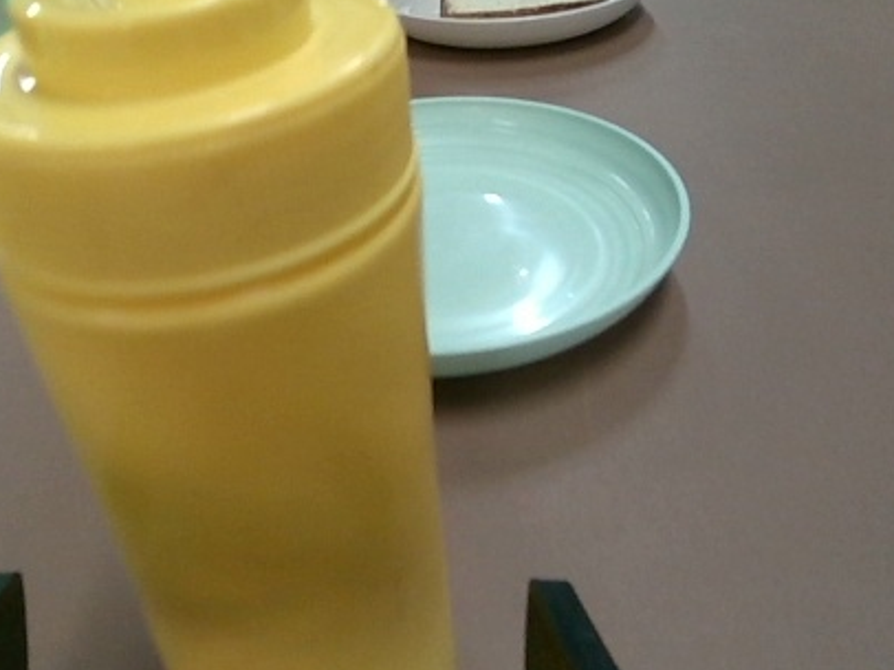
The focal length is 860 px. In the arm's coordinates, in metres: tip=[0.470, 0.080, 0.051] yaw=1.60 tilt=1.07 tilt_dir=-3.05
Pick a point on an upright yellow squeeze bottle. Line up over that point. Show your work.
Upright yellow squeeze bottle: at (230, 393)
Spot straight below the gripper: (286, 596)
Offset right in the picture ≈ 0.005 m, after correcting for the viewing angle (in raw pixels, the point is left of the landing spot)
Offset up in the picture ≈ -0.019 m, after correcting for the viewing angle (in raw pixels, the point is above the landing spot)
Picture right, in the arm's axes = (cos(yaw), sin(yaw)) = (cos(1.60), sin(1.60)) = (-0.029, 1.000)
Picture up, in the arm's axes = (-sin(yaw), cos(yaw)) = (-1.000, -0.029)
Move = offset right × picture right + offset up × picture up = 0.005 × (-0.029, 1.000) + (-0.019) × (-1.000, -0.029) = (0.019, 0.006) m
Target = tip + move = (0.470, 0.080) + (0.019, 0.006) = (0.489, 0.086) m
Length of the move = √(0.019² + 0.006²) = 0.01992 m
Already lined up (within 0.02 m)? 0.01992 < 0.02, so yes
